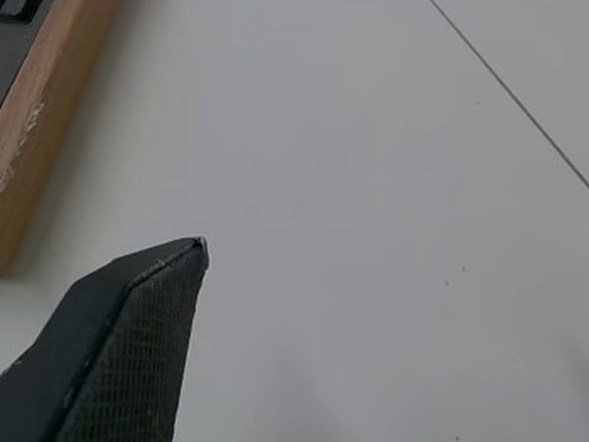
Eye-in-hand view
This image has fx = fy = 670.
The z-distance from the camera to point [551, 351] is 16.5 centimetres.
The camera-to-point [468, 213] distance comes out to 19.2 centimetres.
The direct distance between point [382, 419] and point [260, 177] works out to 7.8 centimetres.
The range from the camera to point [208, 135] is 20.4 centimetres.
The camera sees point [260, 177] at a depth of 19.5 centimetres.
